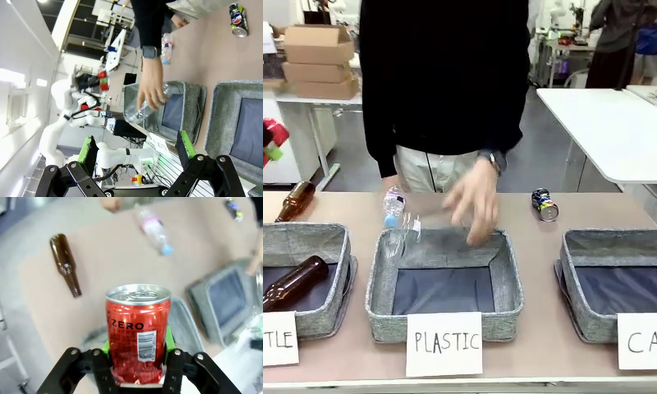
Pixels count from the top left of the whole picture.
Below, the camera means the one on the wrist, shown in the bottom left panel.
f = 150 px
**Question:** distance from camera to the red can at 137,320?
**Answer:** The z-distance from the camera to the red can at 137,320 is 0.099 m.

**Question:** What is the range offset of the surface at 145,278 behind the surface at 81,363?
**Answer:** The range offset of the surface at 145,278 beyond the surface at 81,363 is 0.286 m.

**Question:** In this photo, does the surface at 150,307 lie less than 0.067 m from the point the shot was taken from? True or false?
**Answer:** False

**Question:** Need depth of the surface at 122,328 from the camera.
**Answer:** The range from the camera to the surface at 122,328 is 0.103 m.

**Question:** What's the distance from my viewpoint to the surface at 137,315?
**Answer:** The distance from the camera to the surface at 137,315 is 0.098 m.

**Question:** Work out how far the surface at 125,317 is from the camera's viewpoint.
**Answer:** Looking through the camera, the surface at 125,317 is about 0.101 m away.

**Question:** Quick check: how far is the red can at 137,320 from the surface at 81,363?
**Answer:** The real-world distance between the red can at 137,320 and the surface at 81,363 is approximately 0.054 m.

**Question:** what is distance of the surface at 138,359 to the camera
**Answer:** The camera is separated from the surface at 138,359 by 0.109 m.

